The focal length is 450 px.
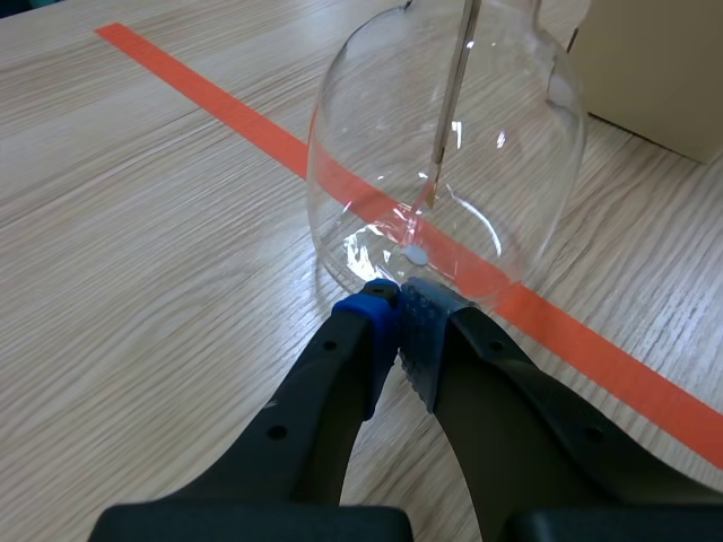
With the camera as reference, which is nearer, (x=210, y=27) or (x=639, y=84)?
(x=639, y=84)

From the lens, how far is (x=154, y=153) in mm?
231

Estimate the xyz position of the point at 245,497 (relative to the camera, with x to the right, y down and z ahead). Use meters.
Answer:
(-0.018, 0.033, 0.067)

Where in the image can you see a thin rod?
(447, 117)

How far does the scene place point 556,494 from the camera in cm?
8.0

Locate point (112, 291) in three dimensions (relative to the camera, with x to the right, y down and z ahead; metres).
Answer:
(-0.103, 0.004, 0.180)

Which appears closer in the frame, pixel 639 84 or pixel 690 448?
pixel 690 448

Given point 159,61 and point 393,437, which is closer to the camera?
point 393,437

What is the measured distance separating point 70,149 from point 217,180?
0.085 metres

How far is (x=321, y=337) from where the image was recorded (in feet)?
0.380

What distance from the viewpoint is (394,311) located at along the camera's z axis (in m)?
0.145

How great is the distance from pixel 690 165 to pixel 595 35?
0.087 metres

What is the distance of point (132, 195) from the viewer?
212mm

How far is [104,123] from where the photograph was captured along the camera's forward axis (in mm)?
245

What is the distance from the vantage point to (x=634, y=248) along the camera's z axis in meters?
0.202

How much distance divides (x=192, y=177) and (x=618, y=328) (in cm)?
20.5

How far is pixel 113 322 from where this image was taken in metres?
0.171

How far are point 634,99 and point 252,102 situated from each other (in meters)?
0.216

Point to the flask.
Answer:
(452, 147)
